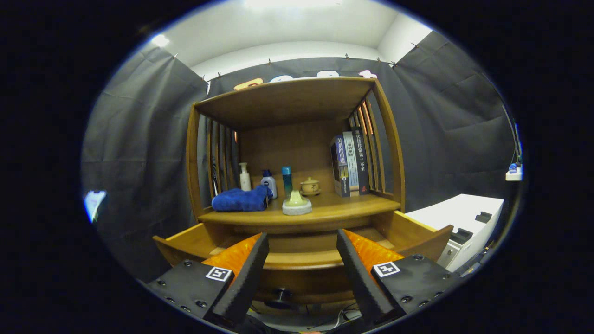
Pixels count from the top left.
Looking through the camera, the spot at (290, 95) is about 43.2 centimetres away.
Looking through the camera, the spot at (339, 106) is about 53.7 centimetres away.
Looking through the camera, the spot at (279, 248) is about 37.7 centimetres away.
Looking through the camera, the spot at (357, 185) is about 52.6 centimetres away.
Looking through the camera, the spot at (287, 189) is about 66.2 centimetres away.
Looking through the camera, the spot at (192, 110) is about 36.5 centimetres away.
